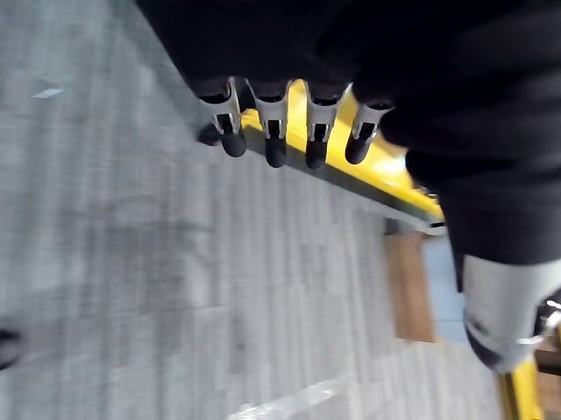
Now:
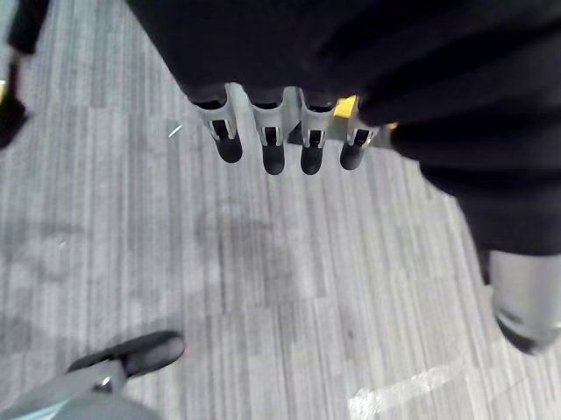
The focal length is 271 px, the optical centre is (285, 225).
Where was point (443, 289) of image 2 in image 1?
[338, 306]
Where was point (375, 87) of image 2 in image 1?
on the gripper
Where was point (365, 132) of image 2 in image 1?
moved
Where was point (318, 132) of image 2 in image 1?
moved
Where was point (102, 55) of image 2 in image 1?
out of view
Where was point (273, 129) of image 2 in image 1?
moved
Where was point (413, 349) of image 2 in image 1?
[302, 364]
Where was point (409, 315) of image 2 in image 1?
[303, 330]
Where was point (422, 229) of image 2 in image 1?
[325, 249]
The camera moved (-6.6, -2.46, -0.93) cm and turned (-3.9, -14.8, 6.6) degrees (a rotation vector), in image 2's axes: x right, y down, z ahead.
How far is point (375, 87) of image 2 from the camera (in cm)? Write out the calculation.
Match in image 1: it moves with the camera, so can't triangulate
Depth by eye ≈ 7.0 cm
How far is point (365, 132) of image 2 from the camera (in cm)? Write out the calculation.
Match in image 1: it moved, so can't triangulate
Depth by eye ≈ 17.8 cm
